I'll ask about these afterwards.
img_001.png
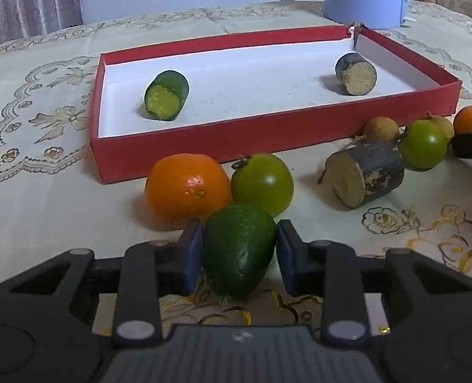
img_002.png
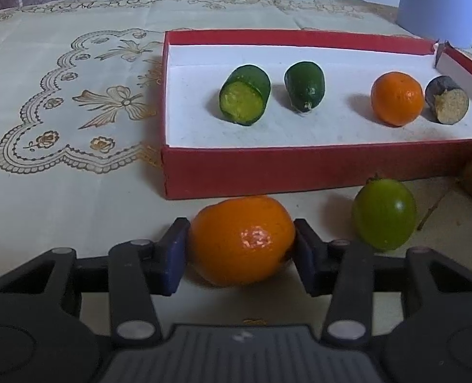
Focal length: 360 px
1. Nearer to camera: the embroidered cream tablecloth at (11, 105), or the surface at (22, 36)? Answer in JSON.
{"result": "embroidered cream tablecloth at (11, 105)"}
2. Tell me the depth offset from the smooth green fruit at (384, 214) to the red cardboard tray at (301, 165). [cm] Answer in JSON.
{"result_cm": 2.7}
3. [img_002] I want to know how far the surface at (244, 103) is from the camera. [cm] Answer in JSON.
{"result_cm": 23.6}
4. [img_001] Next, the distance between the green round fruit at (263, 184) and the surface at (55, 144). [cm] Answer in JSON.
{"result_cm": 18.5}
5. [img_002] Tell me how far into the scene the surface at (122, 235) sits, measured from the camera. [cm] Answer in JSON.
{"result_cm": 17.0}
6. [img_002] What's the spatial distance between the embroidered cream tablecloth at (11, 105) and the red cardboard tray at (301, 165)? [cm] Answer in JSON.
{"result_cm": 24.4}
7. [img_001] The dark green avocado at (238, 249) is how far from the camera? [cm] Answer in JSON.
{"result_cm": 13.2}
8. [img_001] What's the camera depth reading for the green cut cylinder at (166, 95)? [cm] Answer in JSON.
{"result_cm": 27.5}
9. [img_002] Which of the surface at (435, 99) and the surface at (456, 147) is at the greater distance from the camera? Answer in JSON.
{"result": "surface at (435, 99)"}
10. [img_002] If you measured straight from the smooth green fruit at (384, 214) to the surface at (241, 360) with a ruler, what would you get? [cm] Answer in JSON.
{"result_cm": 12.1}
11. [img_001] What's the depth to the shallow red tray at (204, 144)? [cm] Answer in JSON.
{"result_cm": 22.6}
